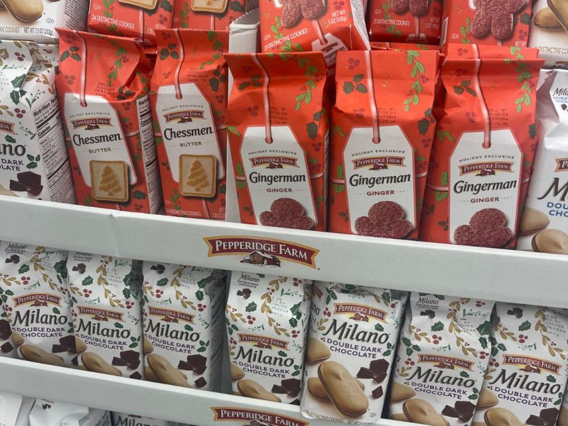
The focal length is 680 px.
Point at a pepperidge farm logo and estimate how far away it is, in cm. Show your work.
Location: (261, 250)
Edges: (205, 243), (316, 255)
Size in the image = sqrt((316 - 205)^2 + (255 - 243)^2) = 112 px
True size ≈ 11.5 cm
Depth = focal length * true size / size in the image = 680 * 11.5 / 112 = 69.8 cm
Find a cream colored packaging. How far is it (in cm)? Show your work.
Location: (267, 335)
Edges: (266, 275), (268, 400)
Size in the image = sqrt((268 - 266)^2 + (400 - 275)^2) = 125 px
True size ≈ 13.6 cm
Depth = focal length * true size / size in the image = 680 * 13.6 / 125 = 74.0 cm
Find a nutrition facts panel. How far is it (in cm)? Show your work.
Location: (54, 151)
Edges: (45, 103), (63, 201)
Size in the image = sqrt((63 - 45)^2 + (201 - 103)^2) = 100 px
True size ≈ 10.8 cm
Depth = focal length * true size / size in the image = 680 * 10.8 / 100 = 73.4 cm
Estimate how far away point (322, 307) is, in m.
0.738
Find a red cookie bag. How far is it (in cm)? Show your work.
Location: (482, 147)
Edges: (465, 244), (497, 46)
Size in the image = sqrt((497 - 465)^2 + (244 - 46)^2) = 201 px
True size ≈ 19.2 cm
Depth = focal length * true size / size in the image = 680 * 19.2 / 201 = 65.0 cm
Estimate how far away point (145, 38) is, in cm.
72.7
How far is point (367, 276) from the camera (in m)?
0.694
